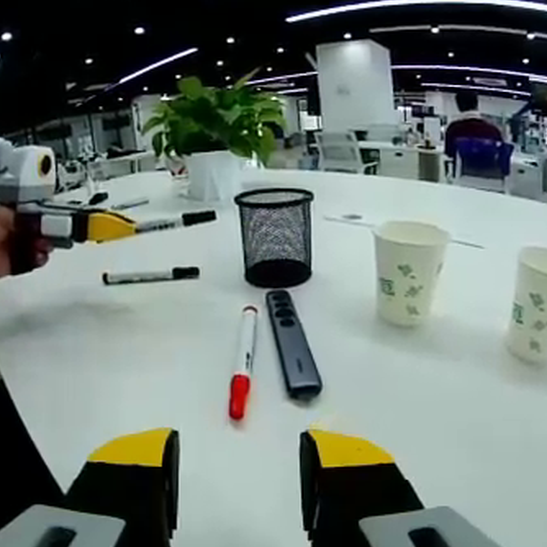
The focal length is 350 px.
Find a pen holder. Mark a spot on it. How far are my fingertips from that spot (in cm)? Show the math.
Where the fingertips would meet: pixel (256, 417), depth ≈ 12.8 cm
Pen holder: pixel (275, 213), depth ≈ 35.2 cm
Forward = object depth − fingertip depth = 35.2 − 12.8 = 22.4 cm
Right of the fingertips ≈ 3.8 cm
Down from the fingertips ≈ -12.0 cm
Total distance = √(forward² + right² + down²) = √(22.4² + 3.8² + (-12.0)²) = 25.7 cm
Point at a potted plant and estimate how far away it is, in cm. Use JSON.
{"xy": [210, 126], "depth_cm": 76.8}
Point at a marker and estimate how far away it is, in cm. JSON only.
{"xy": [246, 339], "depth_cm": 27.8}
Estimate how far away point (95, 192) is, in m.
1.311
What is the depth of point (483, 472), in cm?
13.6
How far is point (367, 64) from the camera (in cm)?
432.0
